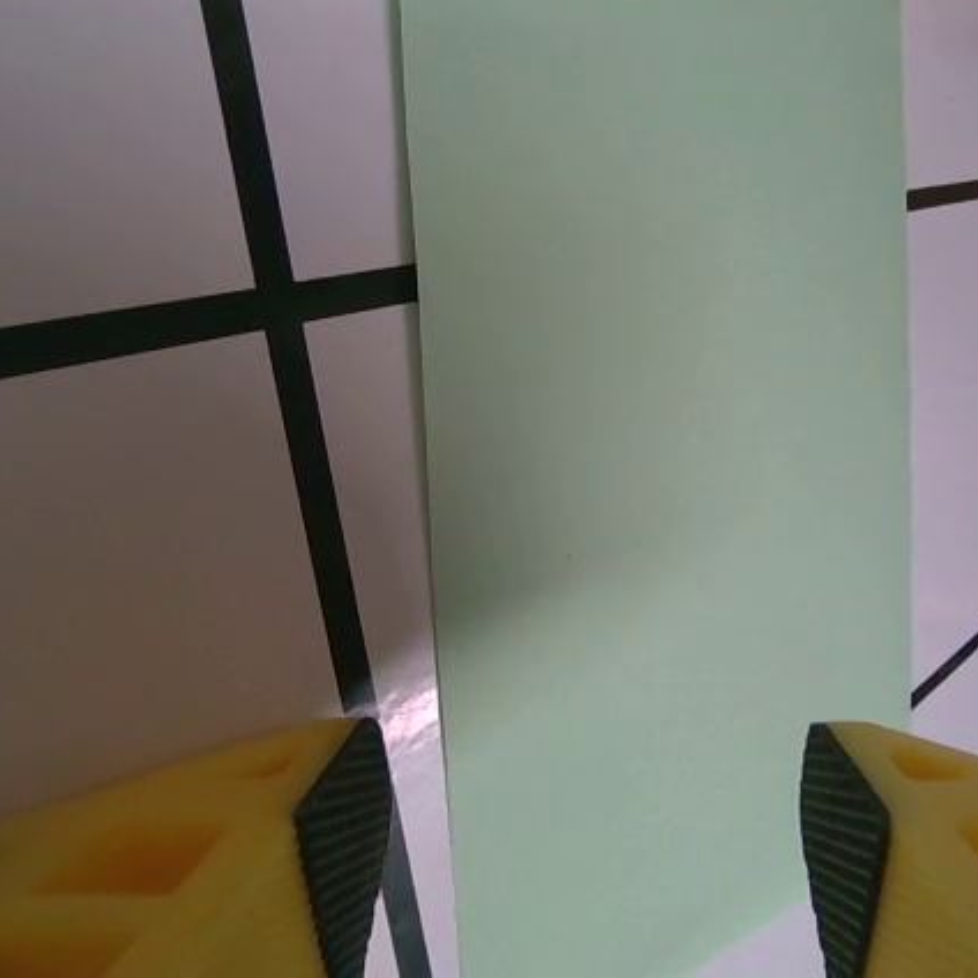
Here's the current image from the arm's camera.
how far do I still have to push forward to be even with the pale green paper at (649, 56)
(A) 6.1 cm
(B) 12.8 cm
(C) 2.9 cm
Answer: (A) 6.1 cm
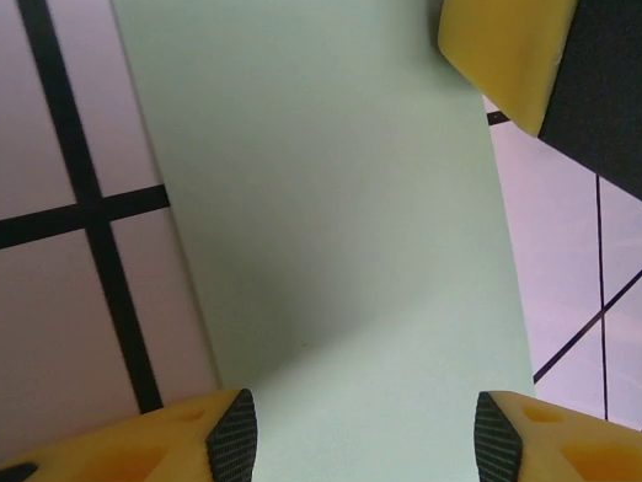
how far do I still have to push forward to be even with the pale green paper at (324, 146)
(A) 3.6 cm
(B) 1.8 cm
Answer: (A) 3.6 cm
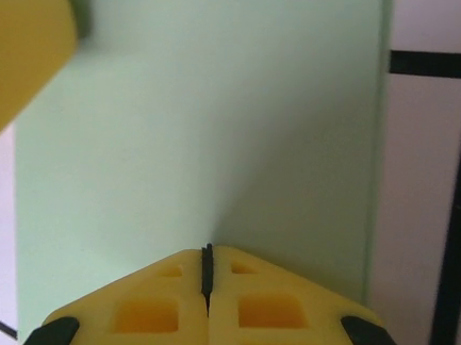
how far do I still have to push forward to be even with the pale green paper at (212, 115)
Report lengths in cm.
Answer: 1.2 cm.
